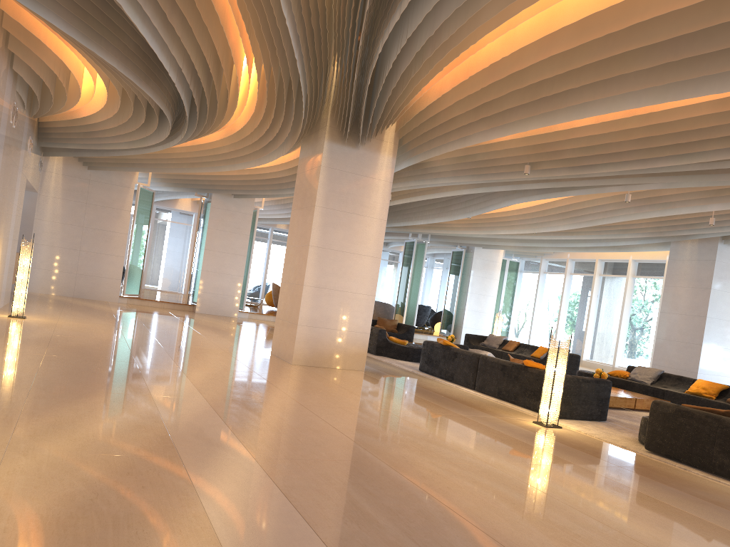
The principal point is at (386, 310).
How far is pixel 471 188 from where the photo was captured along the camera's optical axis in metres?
12.2

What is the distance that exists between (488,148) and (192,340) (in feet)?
19.9

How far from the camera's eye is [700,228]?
12793mm

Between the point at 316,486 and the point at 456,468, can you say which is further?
the point at 456,468

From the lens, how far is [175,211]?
82.9 ft

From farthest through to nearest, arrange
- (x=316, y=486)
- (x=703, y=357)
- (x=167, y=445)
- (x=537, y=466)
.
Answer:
1. (x=703, y=357)
2. (x=537, y=466)
3. (x=167, y=445)
4. (x=316, y=486)

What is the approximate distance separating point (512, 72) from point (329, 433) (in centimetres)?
427

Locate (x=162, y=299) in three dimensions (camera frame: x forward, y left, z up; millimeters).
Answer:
(19211, 6829, 318)

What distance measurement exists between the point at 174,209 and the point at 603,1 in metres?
22.4

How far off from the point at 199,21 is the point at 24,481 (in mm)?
5430

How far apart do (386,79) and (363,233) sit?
262 centimetres

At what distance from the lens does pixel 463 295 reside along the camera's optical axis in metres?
22.7

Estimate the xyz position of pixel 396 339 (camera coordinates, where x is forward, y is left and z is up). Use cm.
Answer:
(1351, -19, -63)

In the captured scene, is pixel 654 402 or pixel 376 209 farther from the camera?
pixel 376 209

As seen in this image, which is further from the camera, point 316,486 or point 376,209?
point 376,209

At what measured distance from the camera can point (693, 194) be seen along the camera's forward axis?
10666 millimetres

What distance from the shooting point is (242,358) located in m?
9.68

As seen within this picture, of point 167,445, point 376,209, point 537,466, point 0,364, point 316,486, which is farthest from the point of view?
point 376,209

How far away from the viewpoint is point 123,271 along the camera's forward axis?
19.1 m

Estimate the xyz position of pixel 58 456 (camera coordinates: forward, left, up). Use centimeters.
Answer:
(382, 198, -89)

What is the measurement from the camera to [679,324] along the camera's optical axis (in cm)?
1444

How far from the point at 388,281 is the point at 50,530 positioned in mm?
26932

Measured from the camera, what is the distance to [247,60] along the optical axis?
827cm
